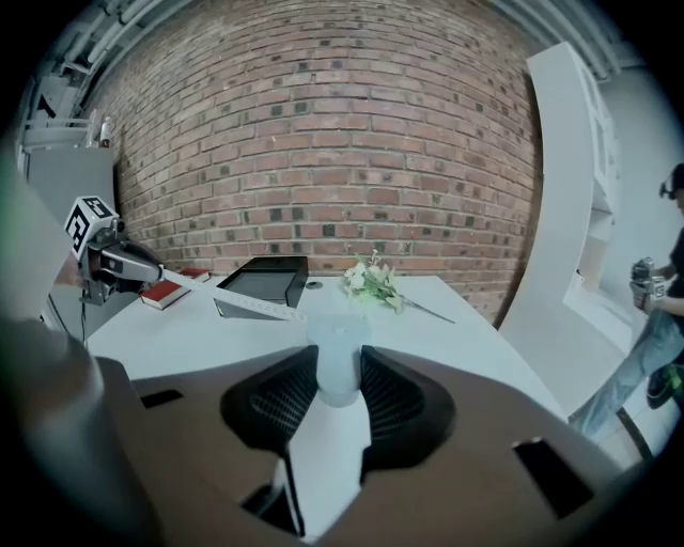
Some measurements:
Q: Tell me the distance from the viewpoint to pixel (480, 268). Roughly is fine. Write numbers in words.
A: Five hundred ninety-four millimetres
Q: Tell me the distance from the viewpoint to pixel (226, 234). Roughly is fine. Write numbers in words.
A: Five hundred twenty-one millimetres
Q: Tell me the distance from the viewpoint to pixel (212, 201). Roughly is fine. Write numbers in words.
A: Four hundred seventy-one millimetres
